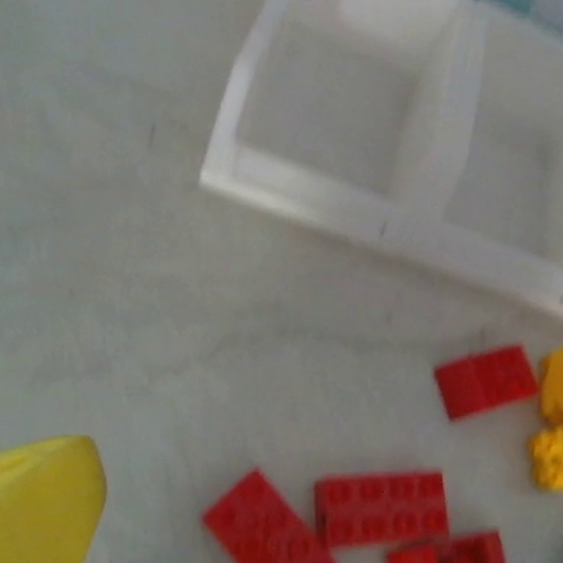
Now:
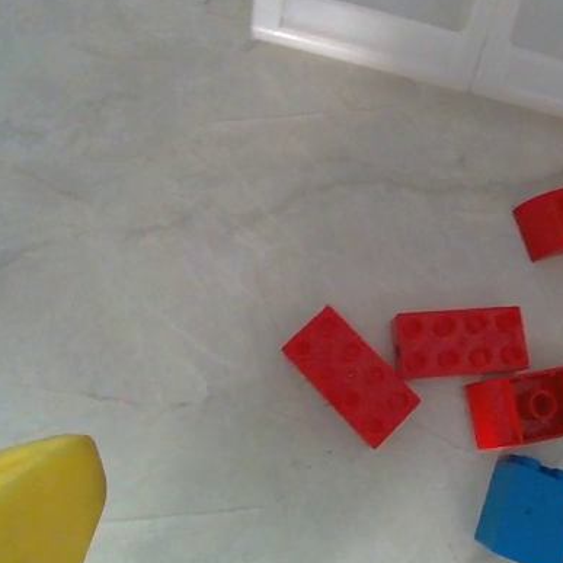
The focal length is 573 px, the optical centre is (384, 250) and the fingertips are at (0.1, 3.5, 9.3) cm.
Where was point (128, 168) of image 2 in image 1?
[46, 302]
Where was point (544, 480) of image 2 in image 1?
out of view
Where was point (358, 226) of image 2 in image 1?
[286, 379]
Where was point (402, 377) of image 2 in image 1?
[326, 546]
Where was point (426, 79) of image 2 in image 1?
[363, 241]
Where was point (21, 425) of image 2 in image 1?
out of view
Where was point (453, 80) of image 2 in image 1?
[387, 244]
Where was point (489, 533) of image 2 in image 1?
out of view
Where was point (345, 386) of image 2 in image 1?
[269, 561]
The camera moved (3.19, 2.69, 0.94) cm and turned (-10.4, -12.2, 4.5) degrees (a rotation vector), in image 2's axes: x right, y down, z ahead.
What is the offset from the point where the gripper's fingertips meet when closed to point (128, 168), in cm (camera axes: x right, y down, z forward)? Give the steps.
Match in image 1: (46, 302)
Lens distortion: small
With the camera's turn undone = (46, 302) rotated by (10.4, 12.2, -4.5) degrees = (196, 217)
Shift in x = 196 - 128 = 68 px
Pixels from centre = 196 - 384 = -188 px
Depth = (focal length * move right - pixels from centre * move ahead) / shift = (573 * 3.19 - (-188) * 0.94) / 68 = (1827.87 - (-176.72)) / 68 = 2004.59 / 68 = 29.5 cm
Right of the camera = (x - centre x) * depth / focal length = (128 - 384) * 29.5 / 573 = -13.2 cm
Down from the camera = (y - centre y) * depth / focal length = (168 - 250) * 29.5 / 573 = -4.2 cm
Offset = (right, down, depth) - fingertips = (-13.2, -4.2, 29.5) - (0.1, 3.5, 9.3) = (-13.3, -7.7, 20.2) cm
Between the fingers? no
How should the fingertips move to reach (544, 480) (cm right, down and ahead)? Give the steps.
Match in image 1: out of view, so can't triangulate
Estimated depth ~ 25.2 cm
Right of the camera = (x - centre x) * depth / focal length = (544 - 384) * 25.2 / 573 = 7.0 cm
Down from the camera = (y - centre y) * depth / focal length = (480 - 250) * 25.2 / 573 = 10.1 cm
Offset = (right, down, depth) - fingertips = (7.0, 10.1, 25.2) - (0.1, 3.5, 9.3) = (6.9, 6.6, 15.9) cm
Between the fingers? no
